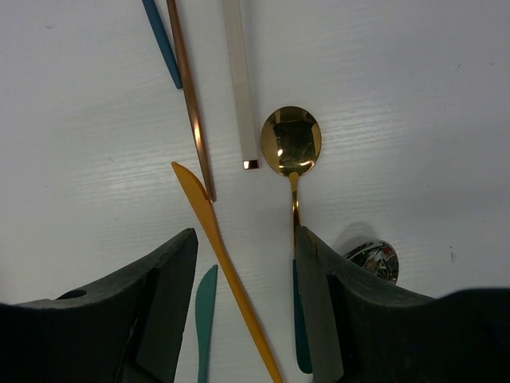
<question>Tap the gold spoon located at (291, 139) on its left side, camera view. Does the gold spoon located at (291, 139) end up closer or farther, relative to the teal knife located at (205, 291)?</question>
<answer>Farther</answer>
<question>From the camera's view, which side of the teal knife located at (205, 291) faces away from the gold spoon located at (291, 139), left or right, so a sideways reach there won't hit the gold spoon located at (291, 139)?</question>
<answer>Left</answer>
